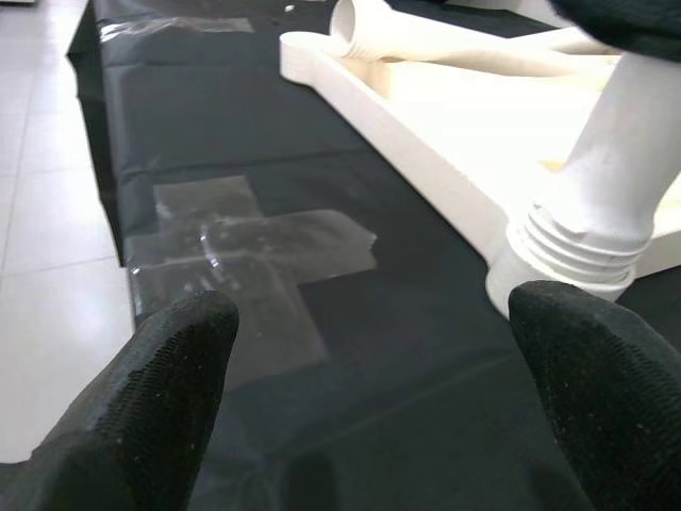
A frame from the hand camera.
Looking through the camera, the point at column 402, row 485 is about 16.1 cm away.
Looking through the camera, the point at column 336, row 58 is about 41.5 cm away.
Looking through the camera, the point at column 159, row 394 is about 6.6 cm away.
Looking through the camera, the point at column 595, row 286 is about 19.8 cm away.
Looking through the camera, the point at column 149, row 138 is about 33.2 cm away.
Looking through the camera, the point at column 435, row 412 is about 18.4 cm away.
